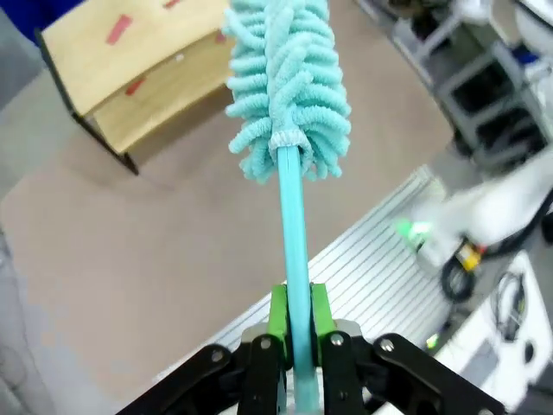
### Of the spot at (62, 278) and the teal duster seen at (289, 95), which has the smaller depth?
the teal duster seen at (289, 95)

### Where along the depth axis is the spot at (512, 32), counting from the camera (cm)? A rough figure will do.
It's about 119 cm away.

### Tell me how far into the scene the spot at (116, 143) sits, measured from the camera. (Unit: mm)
Approximately 511 mm.

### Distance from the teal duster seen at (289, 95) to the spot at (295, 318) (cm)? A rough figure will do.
About 9 cm.

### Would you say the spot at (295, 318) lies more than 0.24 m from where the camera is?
No

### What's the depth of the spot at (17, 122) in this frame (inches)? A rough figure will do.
That's 54 in.

